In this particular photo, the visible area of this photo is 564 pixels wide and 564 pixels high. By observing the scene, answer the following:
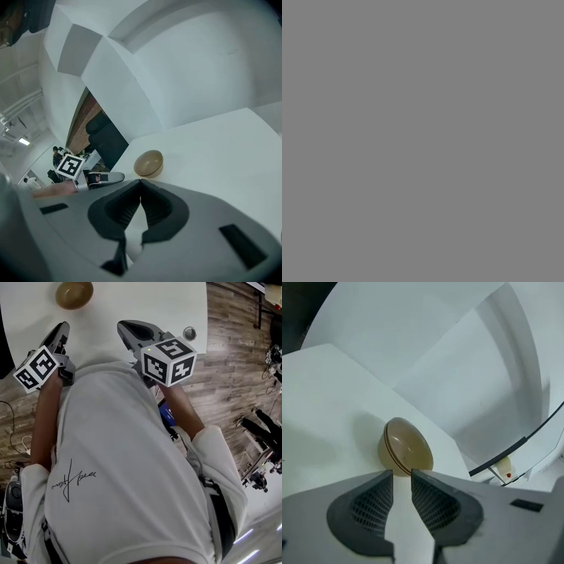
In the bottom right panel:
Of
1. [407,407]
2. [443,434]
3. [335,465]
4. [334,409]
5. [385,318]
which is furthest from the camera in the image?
[443,434]

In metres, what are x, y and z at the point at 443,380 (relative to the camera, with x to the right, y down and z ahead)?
(0.125, -0.240, 0.639)

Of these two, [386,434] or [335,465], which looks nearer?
[335,465]

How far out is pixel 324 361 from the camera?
0.197m

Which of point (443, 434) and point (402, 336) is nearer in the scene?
point (402, 336)

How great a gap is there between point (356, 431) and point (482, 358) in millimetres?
732

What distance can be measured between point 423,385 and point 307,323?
630 millimetres

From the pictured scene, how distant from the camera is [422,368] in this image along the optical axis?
22.39 inches

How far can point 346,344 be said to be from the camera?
28.3 centimetres

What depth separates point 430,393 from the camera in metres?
0.678

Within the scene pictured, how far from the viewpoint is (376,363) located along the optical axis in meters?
0.352

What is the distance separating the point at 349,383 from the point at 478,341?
2.162 feet

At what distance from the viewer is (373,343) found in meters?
0.307

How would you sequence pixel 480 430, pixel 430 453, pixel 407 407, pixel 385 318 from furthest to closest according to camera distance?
pixel 480 430 → pixel 407 407 → pixel 385 318 → pixel 430 453

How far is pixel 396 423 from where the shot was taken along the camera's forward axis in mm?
216

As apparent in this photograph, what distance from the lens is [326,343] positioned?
0.255m

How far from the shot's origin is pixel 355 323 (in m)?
0.251

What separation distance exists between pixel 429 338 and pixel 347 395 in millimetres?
324

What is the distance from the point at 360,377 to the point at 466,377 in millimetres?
587

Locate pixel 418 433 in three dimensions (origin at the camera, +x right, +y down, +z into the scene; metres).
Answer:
(-0.009, 0.023, 0.256)

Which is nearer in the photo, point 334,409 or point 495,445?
point 334,409

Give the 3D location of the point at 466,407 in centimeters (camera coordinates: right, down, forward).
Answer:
(30.8, -10.6, 80.0)

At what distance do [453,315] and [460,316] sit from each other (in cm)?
2.6
